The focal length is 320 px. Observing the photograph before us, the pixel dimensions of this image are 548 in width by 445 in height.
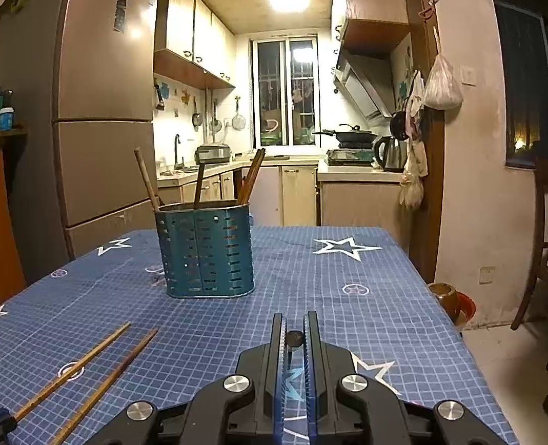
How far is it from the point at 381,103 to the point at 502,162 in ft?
3.49

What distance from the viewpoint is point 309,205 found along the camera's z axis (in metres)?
3.13

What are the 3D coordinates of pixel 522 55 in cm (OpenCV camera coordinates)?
(129.2, -91.8, 110.5)

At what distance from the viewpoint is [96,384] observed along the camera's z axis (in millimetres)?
270

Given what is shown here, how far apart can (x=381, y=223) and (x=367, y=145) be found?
0.78 m

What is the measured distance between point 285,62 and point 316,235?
3.22 meters

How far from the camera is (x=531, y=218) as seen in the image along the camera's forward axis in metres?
1.25

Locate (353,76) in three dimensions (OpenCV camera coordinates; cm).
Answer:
(61.4, -116.3, 225.1)

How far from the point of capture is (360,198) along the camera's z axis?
5.387 ft

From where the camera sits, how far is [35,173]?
86.8 centimetres

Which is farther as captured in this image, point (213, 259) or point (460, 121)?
point (460, 121)

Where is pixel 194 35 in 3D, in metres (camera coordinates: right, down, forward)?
(-0.655, -1.500, 2.152)

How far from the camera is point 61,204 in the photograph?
2.832ft

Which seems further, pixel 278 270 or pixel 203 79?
pixel 203 79

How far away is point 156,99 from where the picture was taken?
246.1 cm

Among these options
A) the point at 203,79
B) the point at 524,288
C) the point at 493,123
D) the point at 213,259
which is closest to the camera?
the point at 213,259

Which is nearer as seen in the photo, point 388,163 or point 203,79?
point 388,163

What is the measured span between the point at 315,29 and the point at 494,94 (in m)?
2.60

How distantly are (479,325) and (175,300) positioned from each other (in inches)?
65.82

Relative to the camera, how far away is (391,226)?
166.6cm

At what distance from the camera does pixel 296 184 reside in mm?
3110

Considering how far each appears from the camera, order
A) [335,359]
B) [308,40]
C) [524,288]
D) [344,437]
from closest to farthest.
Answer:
[344,437] < [335,359] < [524,288] < [308,40]

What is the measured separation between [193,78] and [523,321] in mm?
3254
